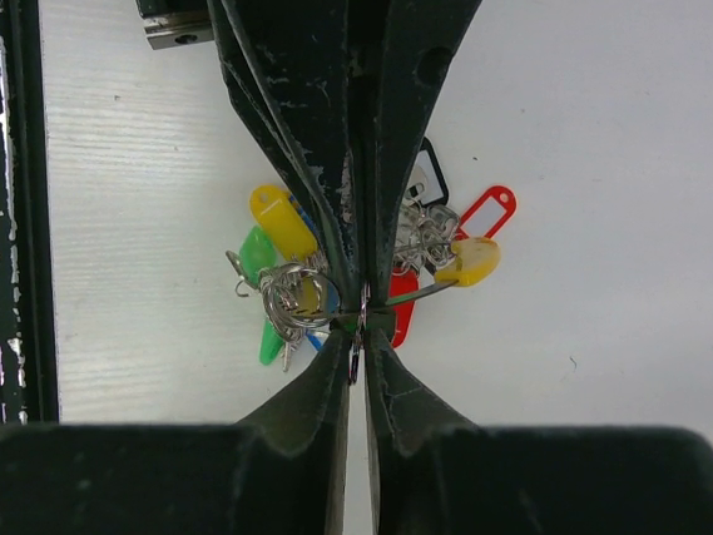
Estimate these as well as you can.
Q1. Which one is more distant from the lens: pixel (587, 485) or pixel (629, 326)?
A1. Pixel (629, 326).

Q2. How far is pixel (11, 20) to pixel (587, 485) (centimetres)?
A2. About 30.4 centimeters.

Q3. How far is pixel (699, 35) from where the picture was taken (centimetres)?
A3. About 34.4 centimeters.

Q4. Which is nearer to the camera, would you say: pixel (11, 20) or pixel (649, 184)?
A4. Pixel (11, 20).

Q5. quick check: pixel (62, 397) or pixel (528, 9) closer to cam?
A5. Pixel (62, 397).

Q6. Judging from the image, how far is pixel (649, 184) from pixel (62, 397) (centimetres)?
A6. About 38.3 centimeters.

